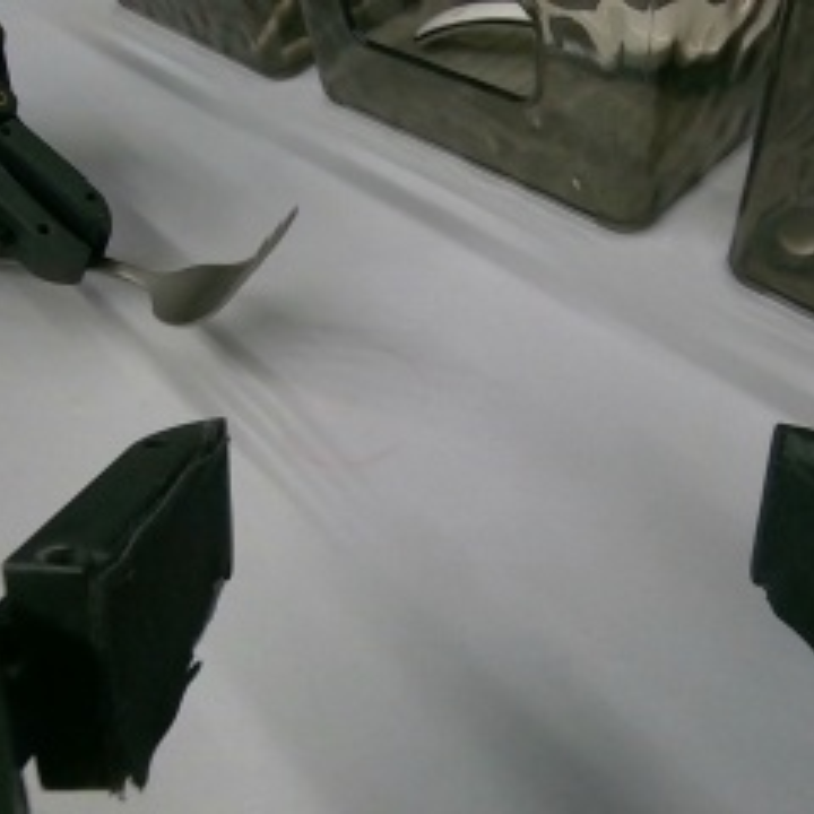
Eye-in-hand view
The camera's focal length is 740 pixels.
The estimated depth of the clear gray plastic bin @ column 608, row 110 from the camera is 0.190 metres.
